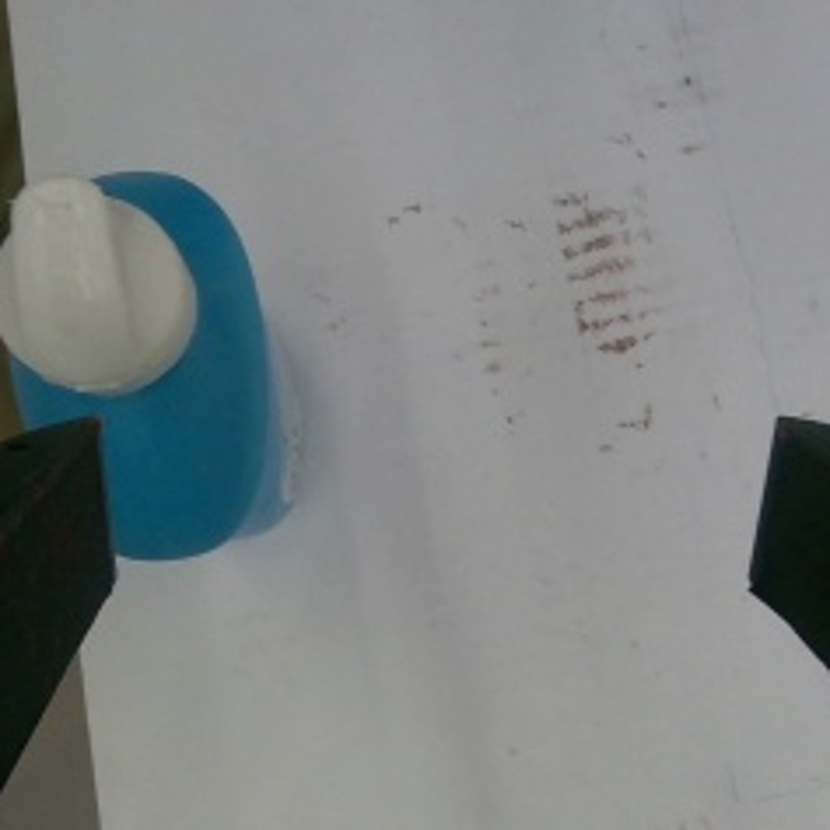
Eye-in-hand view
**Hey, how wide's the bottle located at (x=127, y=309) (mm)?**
Just about 50 millimeters.

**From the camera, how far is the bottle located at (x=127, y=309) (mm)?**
The depth is 126 millimeters.

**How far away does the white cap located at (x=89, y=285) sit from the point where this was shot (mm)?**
It's 123 millimeters away.

